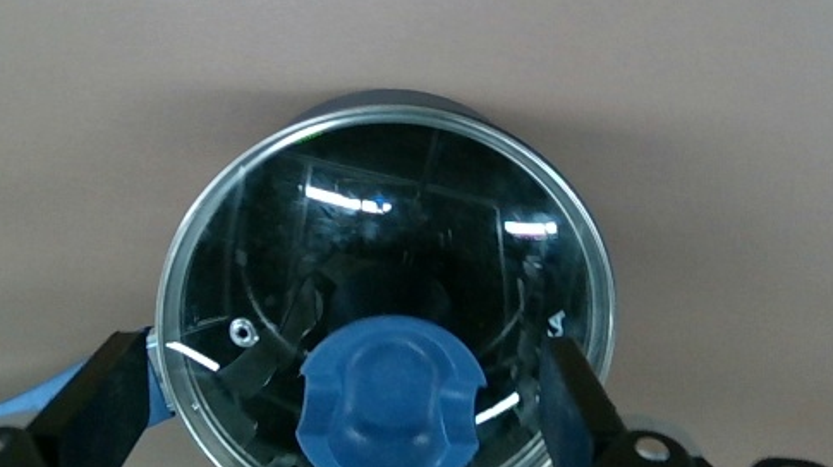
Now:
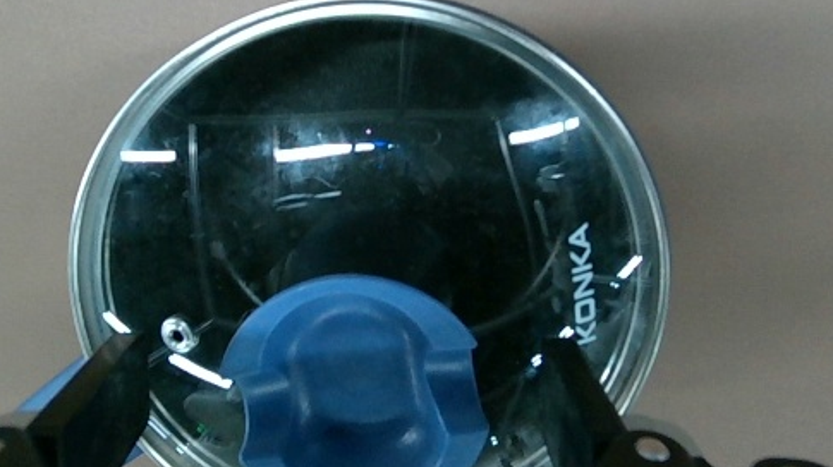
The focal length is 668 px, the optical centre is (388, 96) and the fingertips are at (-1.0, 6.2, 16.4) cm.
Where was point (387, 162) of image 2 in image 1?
[406, 224]
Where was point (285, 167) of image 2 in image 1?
[327, 218]
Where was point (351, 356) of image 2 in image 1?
[391, 375]
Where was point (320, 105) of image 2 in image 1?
[361, 171]
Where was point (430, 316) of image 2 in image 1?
[458, 355]
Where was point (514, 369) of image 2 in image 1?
[484, 403]
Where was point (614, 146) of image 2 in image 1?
[588, 249]
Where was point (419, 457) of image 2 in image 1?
[424, 455]
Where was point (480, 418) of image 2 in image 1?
[472, 435]
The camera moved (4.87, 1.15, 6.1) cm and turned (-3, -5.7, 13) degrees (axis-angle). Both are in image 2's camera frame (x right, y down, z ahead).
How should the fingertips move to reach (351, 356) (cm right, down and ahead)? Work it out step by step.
Same point in image 1: (391, 375)
Lens distortion: small
With the camera's turn undone = (391, 375) rotated by (3, 5.7, -13) degrees = (515, 322)
Shift in x = 515 − 351 = 164 px
Pixels from centre = 515 − 388 = 127 px
Depth = (focal length × move right − pixels from centre × move ahead) / shift = (668 × 4.87 − 127 × 6.1) / 164 = (3253.16 − 774.7) / 164 = 2478.46 / 164 = 15.1 cm
Right of the camera = (x − centre x) × depth / focal length = (351 − 388) × 15.1 / 668 = -0.8 cm
Down from the camera = (y − centre y) × depth / focal length = (356 − 96) × 15.1 / 668 = 5.9 cm
From the fingertips = (right, down, depth) − fingertips = (-0.8, 5.9, 15.1) − (-1.0, 6.2, 16.4) = (0.2, -0.3, -1.3) cm
Would the fingertips close on that exact spot? yes
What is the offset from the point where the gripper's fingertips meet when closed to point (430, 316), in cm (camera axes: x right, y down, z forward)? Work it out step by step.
Same point in image 1: (458, 355)
Lens distortion: small
With the camera's turn undone = (458, 355) rotated by (3, 5.7, -13) degrees = (577, 291)
Shift in x = 577 − 430 = 147 px
Pixels from centre = 577 − 388 = 189 px
Depth = (focal length × move right − pixels from centre × move ahead) / shift = (668 × 4.87 − 189 × 6.1) / 147 = (3253.16 − 1152.9) / 147 = 2100.26 / 147 = 14.3 cm
Right of the camera = (x − centre x) × depth / focal length = (430 − 388) × 14.3 / 668 = 0.9 cm
Down from the camera = (y − centre y) × depth / focal length = (316 − 96) × 14.3 / 668 = 4.7 cm
From the fingertips = (right, down, depth) − fingertips = (0.9, 4.7, 14.3) − (-1.0, 6.2, 16.4) = (1.9, -1.5, -2.1) cm
Would the fingertips close on that exact spot? maybe
